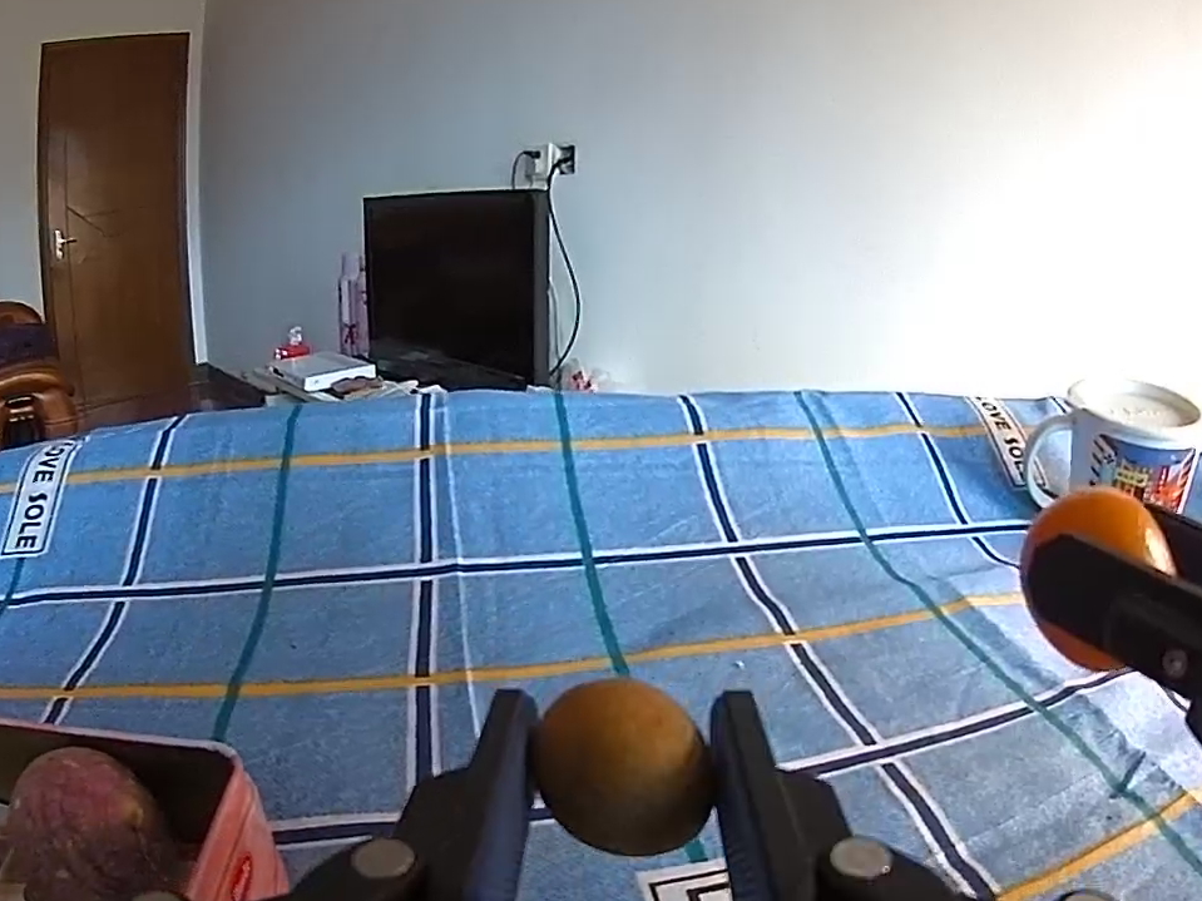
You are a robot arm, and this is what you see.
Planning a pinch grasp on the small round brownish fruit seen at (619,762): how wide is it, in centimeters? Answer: 2.4 centimeters
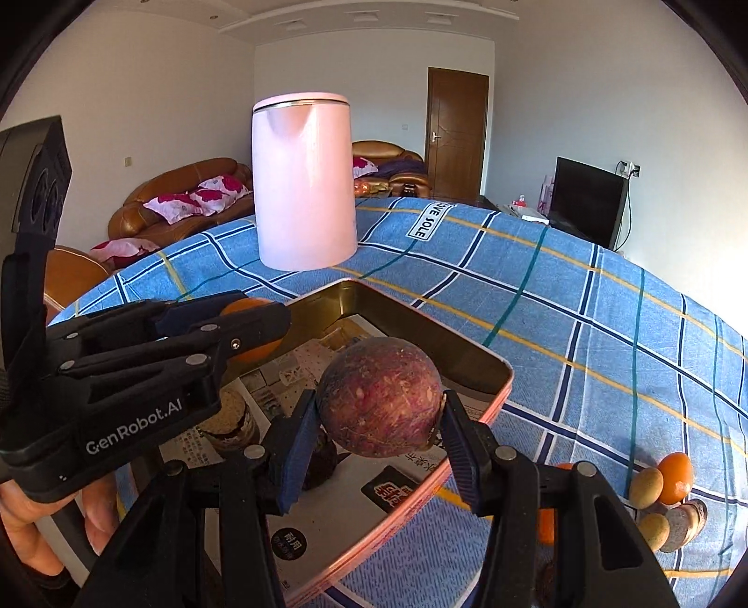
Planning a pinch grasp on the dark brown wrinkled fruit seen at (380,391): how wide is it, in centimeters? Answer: 4.6 centimeters
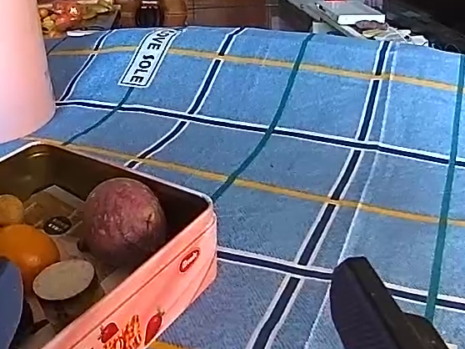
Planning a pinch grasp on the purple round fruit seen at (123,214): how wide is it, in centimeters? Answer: 4.4 centimeters
